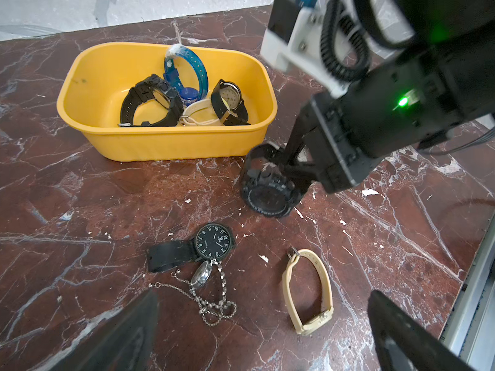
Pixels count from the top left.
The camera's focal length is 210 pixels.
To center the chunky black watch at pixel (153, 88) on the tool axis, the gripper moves 155 mm left and 69 mm up.
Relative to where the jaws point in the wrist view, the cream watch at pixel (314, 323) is 100 mm down.
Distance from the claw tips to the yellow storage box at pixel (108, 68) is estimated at 361 mm.
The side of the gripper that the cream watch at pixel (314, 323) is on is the right.
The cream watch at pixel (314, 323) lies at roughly 186 mm from the camera.
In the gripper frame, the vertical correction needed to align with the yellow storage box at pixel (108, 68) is 92 mm up.
